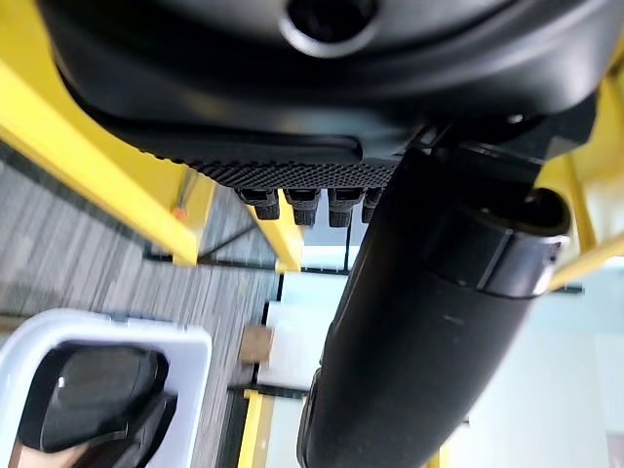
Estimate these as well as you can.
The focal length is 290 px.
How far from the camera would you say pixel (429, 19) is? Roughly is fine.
I'd estimate 4 centimeters.
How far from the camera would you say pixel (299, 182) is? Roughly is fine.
I'd estimate 10 centimeters.
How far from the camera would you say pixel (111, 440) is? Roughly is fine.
I'd estimate 46 centimeters.
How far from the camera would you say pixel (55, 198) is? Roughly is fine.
I'd estimate 74 centimeters.
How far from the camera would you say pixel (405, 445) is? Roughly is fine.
I'd estimate 7 centimeters.
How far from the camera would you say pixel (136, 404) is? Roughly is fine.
I'd estimate 52 centimeters.
